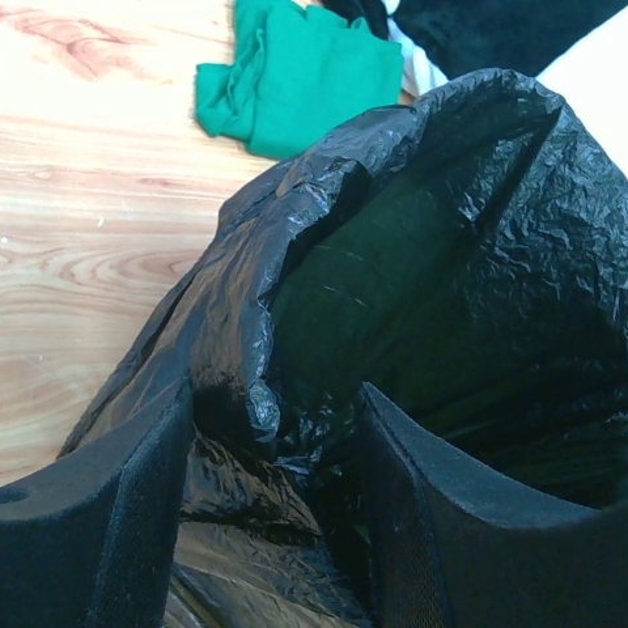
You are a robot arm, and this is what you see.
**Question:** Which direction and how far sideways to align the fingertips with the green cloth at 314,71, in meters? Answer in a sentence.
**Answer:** In the left-right direction, the green cloth at 314,71 is displaced from the claw by 0.026 m right.

